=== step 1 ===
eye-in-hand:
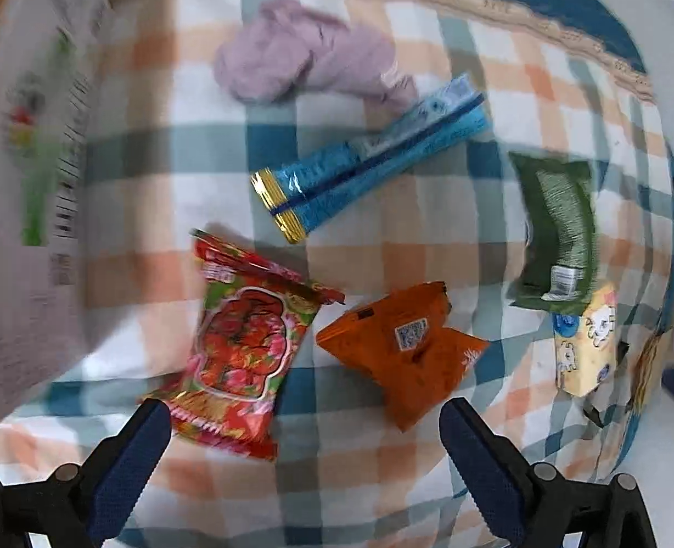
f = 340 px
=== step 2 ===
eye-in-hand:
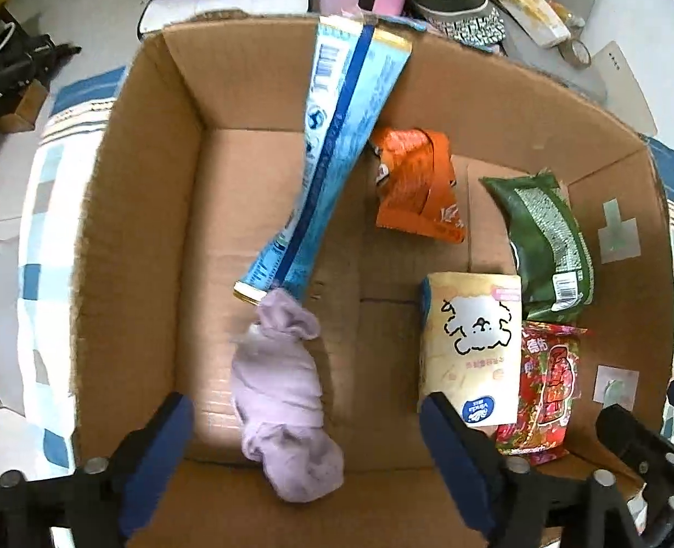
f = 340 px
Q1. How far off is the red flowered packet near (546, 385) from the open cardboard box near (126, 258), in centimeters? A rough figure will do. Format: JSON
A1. {"value_cm": 27}

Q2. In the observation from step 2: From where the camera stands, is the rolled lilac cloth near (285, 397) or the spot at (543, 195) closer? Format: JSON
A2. {"value": "rolled lilac cloth near (285, 397)"}

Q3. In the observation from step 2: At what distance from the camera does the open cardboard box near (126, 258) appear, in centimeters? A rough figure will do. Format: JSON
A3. {"value_cm": 14}

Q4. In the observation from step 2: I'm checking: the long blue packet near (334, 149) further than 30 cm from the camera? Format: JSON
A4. {"value": false}

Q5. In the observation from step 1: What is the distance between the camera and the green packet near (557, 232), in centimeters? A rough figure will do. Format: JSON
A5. {"value_cm": 21}

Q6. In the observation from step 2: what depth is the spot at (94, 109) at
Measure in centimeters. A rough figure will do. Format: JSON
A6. {"value_cm": 21}

